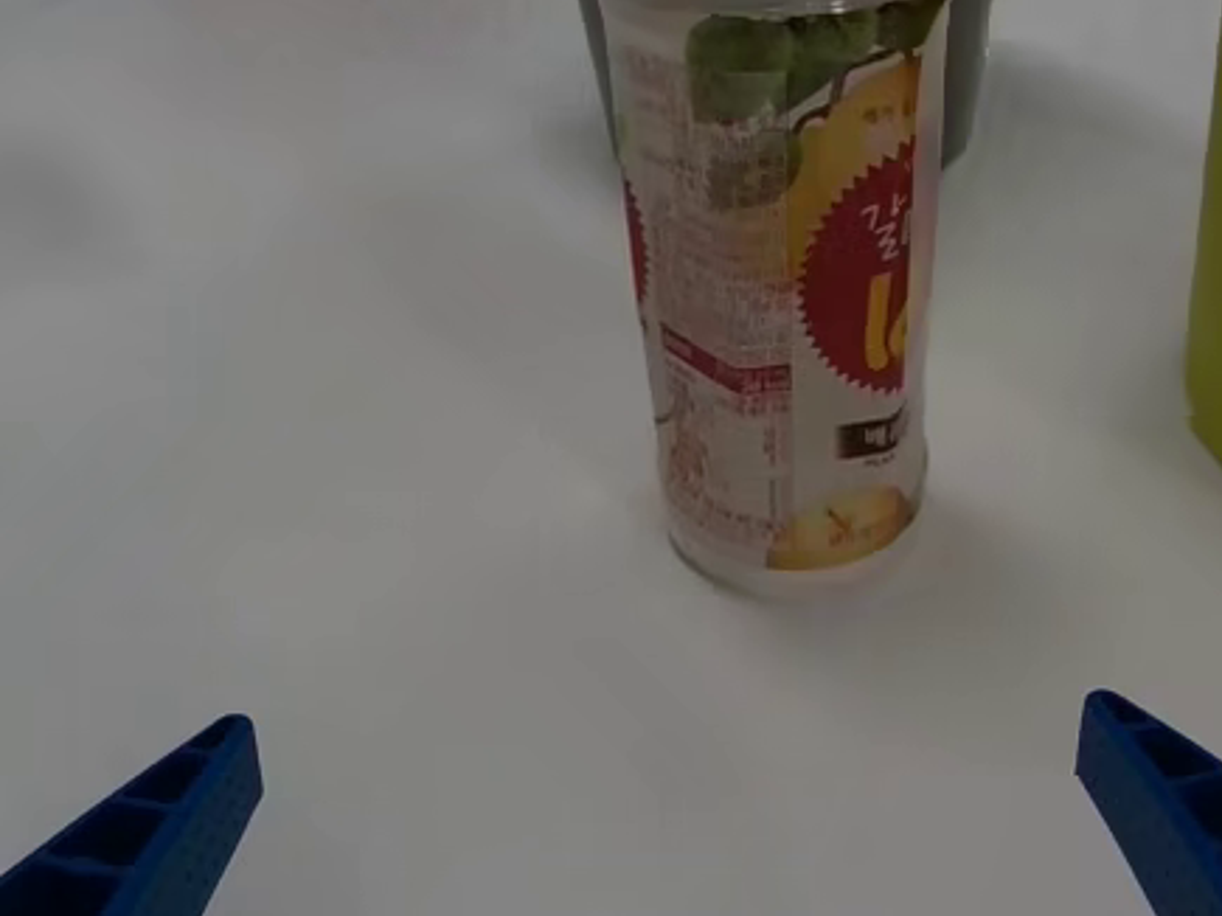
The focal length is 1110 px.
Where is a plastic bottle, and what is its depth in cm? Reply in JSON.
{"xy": [779, 110], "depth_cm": 19.6}
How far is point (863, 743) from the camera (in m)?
0.235
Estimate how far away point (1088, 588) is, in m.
0.266
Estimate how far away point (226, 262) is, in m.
0.432
